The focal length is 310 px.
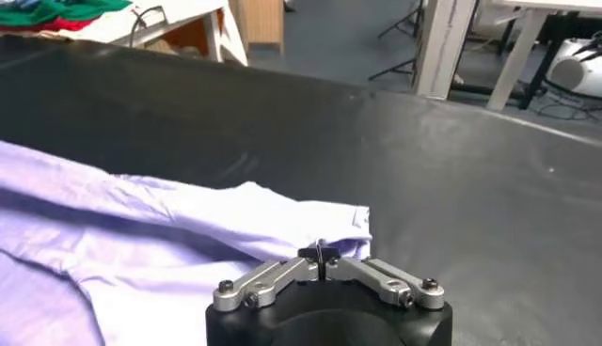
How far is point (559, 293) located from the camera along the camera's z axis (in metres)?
0.264

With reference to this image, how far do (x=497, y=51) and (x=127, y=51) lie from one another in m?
3.081

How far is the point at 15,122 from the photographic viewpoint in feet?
1.504

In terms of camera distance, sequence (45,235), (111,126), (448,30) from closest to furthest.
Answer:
(45,235), (111,126), (448,30)

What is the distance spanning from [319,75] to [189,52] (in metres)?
1.291

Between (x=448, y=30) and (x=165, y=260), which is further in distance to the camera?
(x=448, y=30)

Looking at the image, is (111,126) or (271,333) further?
(111,126)

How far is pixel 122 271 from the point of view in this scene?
266mm

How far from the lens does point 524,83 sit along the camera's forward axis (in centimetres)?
214.6

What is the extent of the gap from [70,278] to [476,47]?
10.886 ft

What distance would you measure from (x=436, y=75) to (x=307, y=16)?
2880 millimetres

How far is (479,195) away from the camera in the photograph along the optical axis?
0.348 metres

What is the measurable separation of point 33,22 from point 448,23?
115.1 cm

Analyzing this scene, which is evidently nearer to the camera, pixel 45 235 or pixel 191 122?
pixel 45 235

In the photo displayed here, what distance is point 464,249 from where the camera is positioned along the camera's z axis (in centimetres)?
29.6

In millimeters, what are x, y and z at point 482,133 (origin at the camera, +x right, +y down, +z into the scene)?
(251, -62, 431)

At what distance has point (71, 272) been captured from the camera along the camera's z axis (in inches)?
10.44

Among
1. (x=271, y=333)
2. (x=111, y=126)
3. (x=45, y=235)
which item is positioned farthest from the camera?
(x=111, y=126)

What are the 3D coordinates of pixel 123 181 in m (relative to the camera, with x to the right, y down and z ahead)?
(-0.176, 0.004, 0.302)

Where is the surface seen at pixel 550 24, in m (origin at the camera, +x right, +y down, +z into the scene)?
(1.843, -1.139, 2.280)

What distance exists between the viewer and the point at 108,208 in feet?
0.944

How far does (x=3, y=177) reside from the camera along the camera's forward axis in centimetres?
31.6

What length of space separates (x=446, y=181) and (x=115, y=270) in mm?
354
